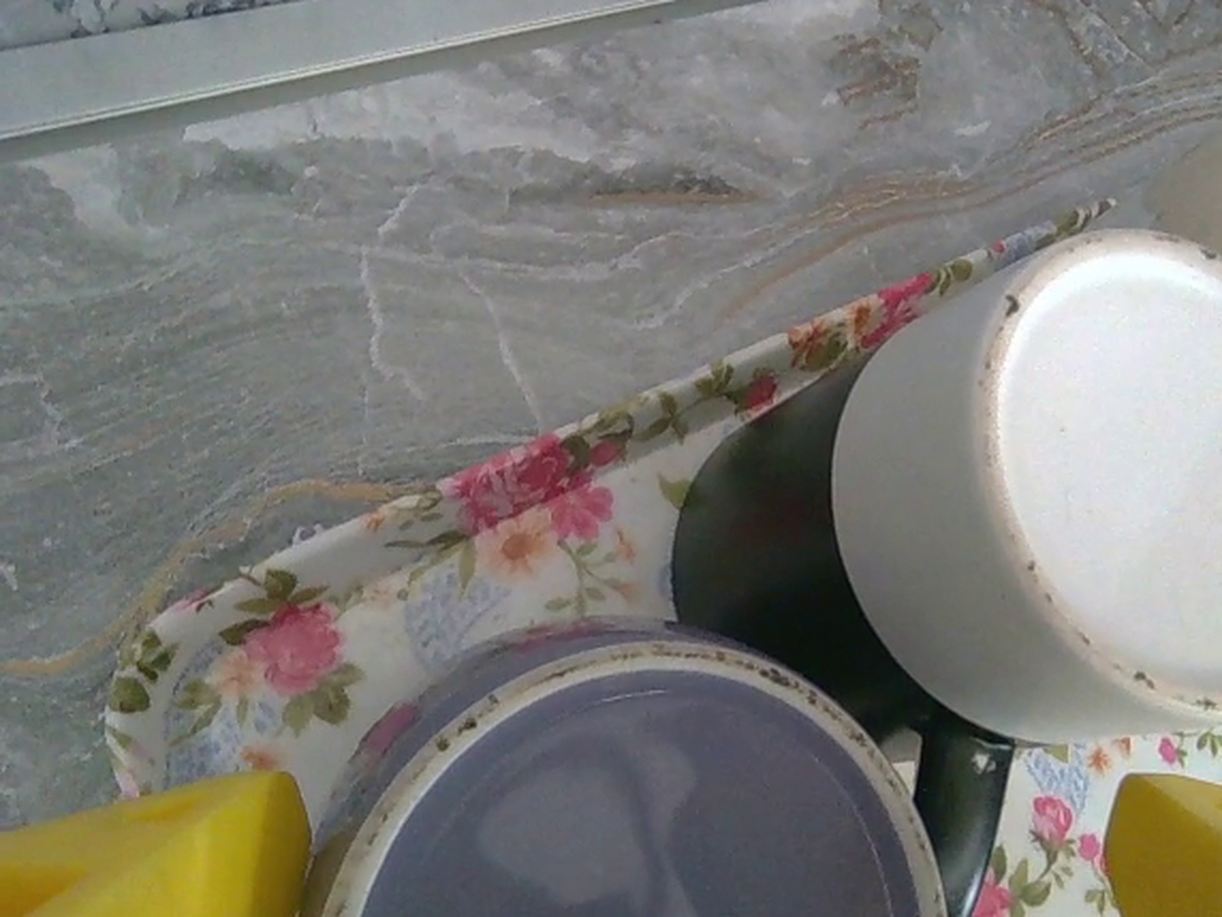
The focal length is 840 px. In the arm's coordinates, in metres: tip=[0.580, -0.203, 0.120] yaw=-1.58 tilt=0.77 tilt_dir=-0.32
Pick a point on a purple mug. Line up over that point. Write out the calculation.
Purple mug: at (620, 849)
Where the gripper would land: (695, 820)
Error right in the image ≈ -0.008 m
Error up in the image ≈ -0.003 m
Image right, in the arm's axes = (cos(yaw), sin(yaw)) = (cos(-1.58), sin(-1.58)) = (-0.009, -1.000)
Image up, in the arm's axes = (-sin(yaw), cos(yaw)) = (1.000, -0.009)
Move = error right × image right + error up × image up = -0.008 × (-0.009, -1.000) + (-0.003) × (1.000, -0.009) = (-0.003, 0.008) m
New position = tip + move = (0.580, -0.203) + (-0.003, 0.008) = (0.577, -0.195) m
Length of the move = √((-0.003)² + 0.008²) = 0.009 m
Lined up to begin with (within 0.02 m)? 0.009 < 0.02, so yes
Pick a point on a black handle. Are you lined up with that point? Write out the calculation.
Black handle: at (968, 802)
Where the gripper would land: (695, 820)
Error right in the image ≈ 0.051 m
Error up in the image ≈ -0.001 m
Image right, in the arm's axes = (cos(yaw), sin(yaw)) = (cos(-1.58), sin(-1.58)) = (-0.009, -1.000)
Image up, in the arm's axes = (-sin(yaw), cos(yaw)) = (1.000, -0.009)
Move = error right × image right + error up × image up = 0.051 × (-0.009, -1.000) + (-0.001) × (1.000, -0.009) = (-0.001, -0.051) m
New position = tip + move = (0.580, -0.203) + (-0.001, -0.051) = (0.579, -0.254) m
Length of the move = √((-0.001)² + (-0.051)²) = 0.051 m
Lined up (within 0.02 m)? 0.051 ≥ 0.02, so no
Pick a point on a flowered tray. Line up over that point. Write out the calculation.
Flowered tray: at (321, 614)
Where the gripper would land: (695, 820)
Error right in the image ≈ -0.054 m
Error up in the image ≈ 0.034 m
Image right, in the arm's axes = (cos(yaw), sin(yaw)) = (cos(-1.58), sin(-1.58)) = (-0.009, -1.000)
Image up, in the arm's axes = (-sin(yaw), cos(yaw)) = (1.000, -0.009)
Move = error right × image right + error up × image up = -0.054 × (-0.009, -1.000) + 0.034 × (1.000, -0.009) = (0.034, 0.054) m
New position = tip + move = (0.580, -0.203) + (0.034, 0.054) = (0.614, -0.149) m
Length of the move = √(0.034² + 0.054²) = 0.064 m
Lined up to begin with (within 0.02 m)? 0.064 ≥ 0.02, so no
